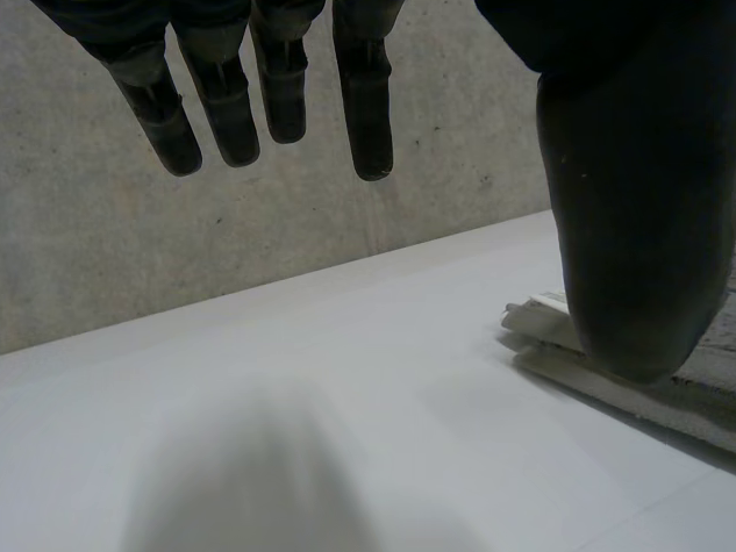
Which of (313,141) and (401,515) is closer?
(401,515)

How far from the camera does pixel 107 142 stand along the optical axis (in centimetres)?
54.6

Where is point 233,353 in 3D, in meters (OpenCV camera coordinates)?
(-0.112, 0.065, 0.380)

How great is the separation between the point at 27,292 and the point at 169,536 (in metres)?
0.489

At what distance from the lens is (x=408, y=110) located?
67.7 cm

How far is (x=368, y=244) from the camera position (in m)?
0.689

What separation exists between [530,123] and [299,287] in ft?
1.585

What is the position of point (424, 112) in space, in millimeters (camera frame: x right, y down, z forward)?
(86, -247, 687)

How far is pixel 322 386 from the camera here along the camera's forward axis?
11.57 inches

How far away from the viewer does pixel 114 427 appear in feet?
0.942

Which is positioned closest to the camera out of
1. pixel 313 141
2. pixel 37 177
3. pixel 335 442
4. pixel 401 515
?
pixel 401 515

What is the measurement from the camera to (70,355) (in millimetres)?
474

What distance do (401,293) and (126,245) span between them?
1.176ft

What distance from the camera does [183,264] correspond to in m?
0.599

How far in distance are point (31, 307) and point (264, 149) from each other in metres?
0.344

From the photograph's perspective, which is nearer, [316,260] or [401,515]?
[401,515]

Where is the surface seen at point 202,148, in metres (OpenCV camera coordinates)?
(-0.211, -0.163, 0.582)

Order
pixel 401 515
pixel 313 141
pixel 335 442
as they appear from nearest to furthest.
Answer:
pixel 401 515 < pixel 335 442 < pixel 313 141

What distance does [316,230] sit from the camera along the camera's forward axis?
0.656 meters

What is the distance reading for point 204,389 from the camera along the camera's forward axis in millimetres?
319

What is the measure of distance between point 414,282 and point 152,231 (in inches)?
13.42

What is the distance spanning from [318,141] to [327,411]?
1.513 feet
